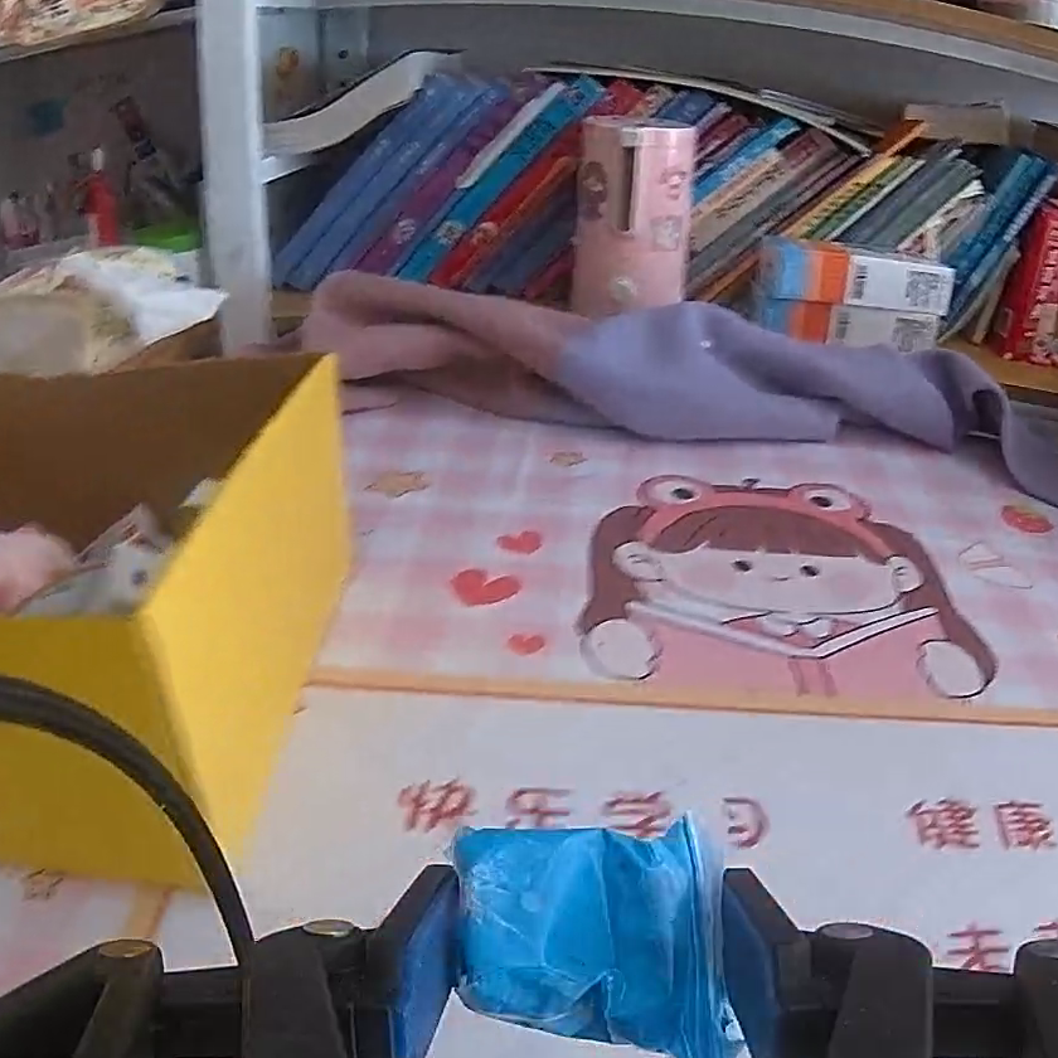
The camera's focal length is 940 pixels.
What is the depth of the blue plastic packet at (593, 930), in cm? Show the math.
Physical size ≈ 3.1 cm
Opposite edges: (588, 829), (600, 1041)
Apparent size = √((600 - 588)² + (1041 - 829)²) = 212 px
Distance = focal length · physical size / apparent size = 940 · 3.1 / 212 = 13.7 cm
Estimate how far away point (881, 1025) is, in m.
0.076
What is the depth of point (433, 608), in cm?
45.6
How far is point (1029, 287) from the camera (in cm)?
69.4
